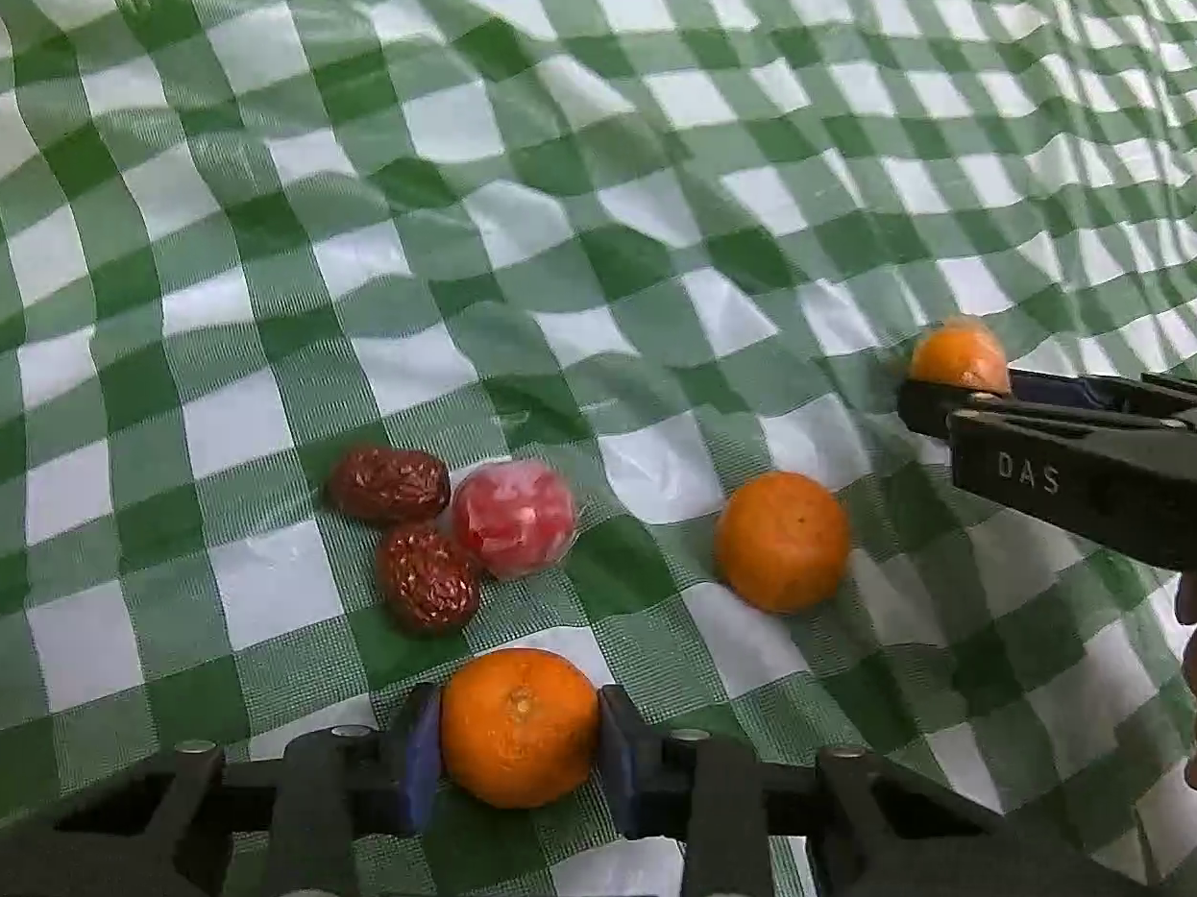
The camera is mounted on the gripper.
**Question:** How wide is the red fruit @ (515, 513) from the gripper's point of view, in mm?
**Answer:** 31 millimeters

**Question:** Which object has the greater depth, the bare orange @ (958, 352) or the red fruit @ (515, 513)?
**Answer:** the bare orange

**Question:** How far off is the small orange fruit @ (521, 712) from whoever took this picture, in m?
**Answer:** 0.150 meters

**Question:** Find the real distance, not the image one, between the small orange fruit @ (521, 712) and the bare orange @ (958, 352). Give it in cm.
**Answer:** 18.7 centimeters

